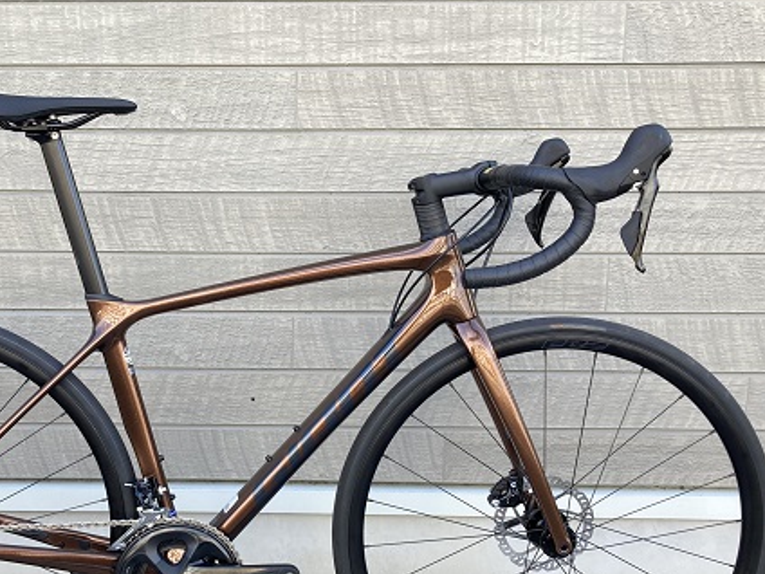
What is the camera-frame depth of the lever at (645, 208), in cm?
113.7
